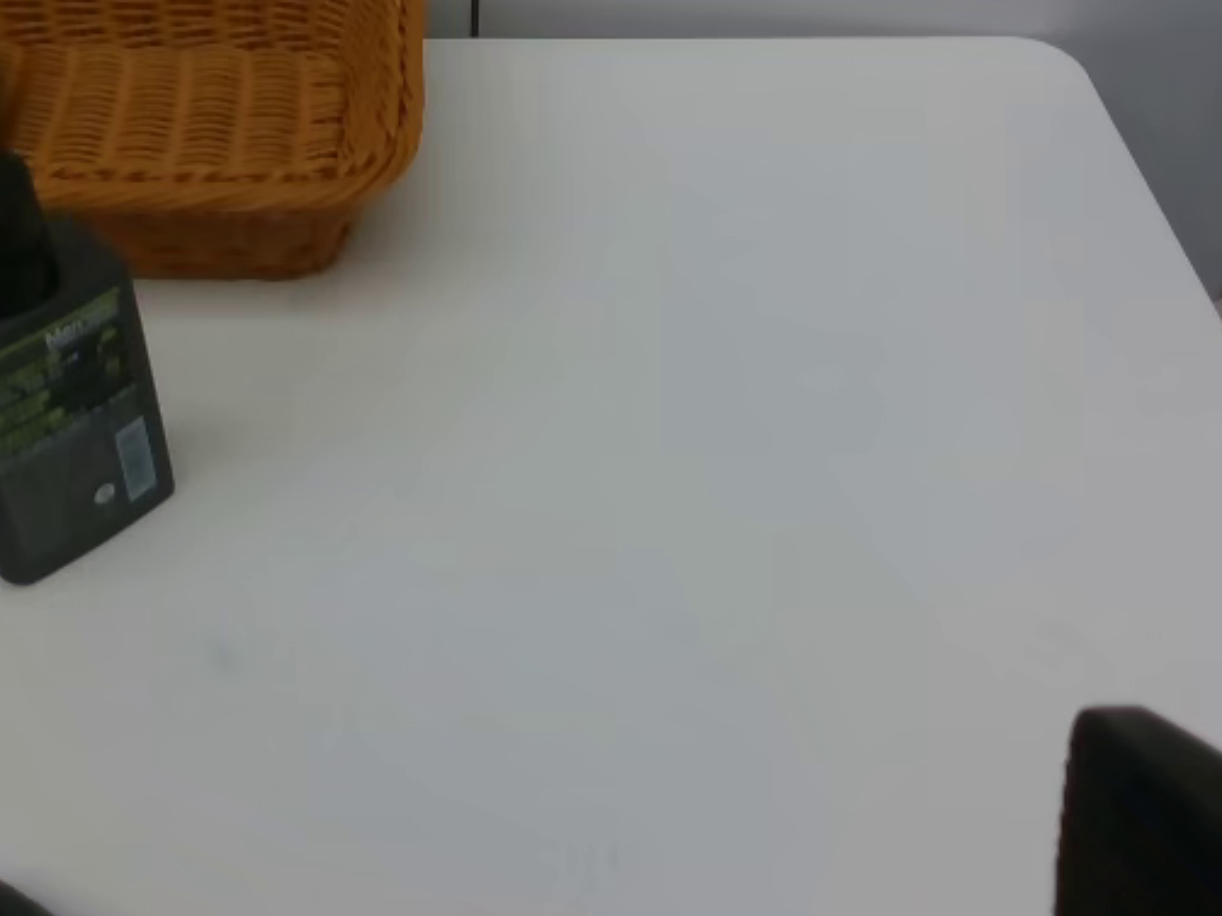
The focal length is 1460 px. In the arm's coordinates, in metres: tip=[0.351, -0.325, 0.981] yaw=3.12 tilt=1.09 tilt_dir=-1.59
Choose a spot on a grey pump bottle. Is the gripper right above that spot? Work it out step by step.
Grey pump bottle: at (27, 402)
Spot straight below the gripper: below the image
Error right in the image ~ -0.124 m
Error up in the image ~ 0.215 m
Image right, in the arm's axes = (cos(yaw), sin(yaw)) = (cos(3.12), sin(3.12)) = (-1.000, 0.022)
Image up, in the arm's axes = (-sin(yaw), cos(yaw)) = (-0.022, -1.000)
Move = error right * image right + error up * image up = -0.124 * (-1.000, 0.022) + 0.215 * (-0.022, -1.000) = (0.119, -0.218) m
New position = tip + move = (0.351, -0.325) + (0.119, -0.218) = (0.470, -0.543) m
Length of the move = sqrt(0.119**2 + (-0.218)**2) = 0.248 m
Lined up (within 0.02 m)? 0.248 >= 0.02, so no
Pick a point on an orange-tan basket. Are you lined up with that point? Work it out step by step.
Orange-tan basket: at (219, 222)
Spot straight below the gripper: below the image
Error right in the image ~ -0.087 m
Error up in the image ~ 0.333 m
Image right, in the arm's axes = (cos(yaw), sin(yaw)) = (cos(3.12), sin(3.12)) = (-1.000, 0.022)
Image up, in the arm's axes = (-sin(yaw), cos(yaw)) = (-0.022, -1.000)
Move = error right * image right + error up * image up = -0.087 * (-1.000, 0.022) + 0.333 * (-0.022, -1.000) = (0.080, -0.335) m
New position = tip + move = (0.351, -0.325) + (0.080, -0.335) = (0.431, -0.660) m
Length of the move = sqrt(0.080**2 + (-0.335)**2) = 0.344 m
Lined up (within 0.02 m)? 0.344 >= 0.02, so no
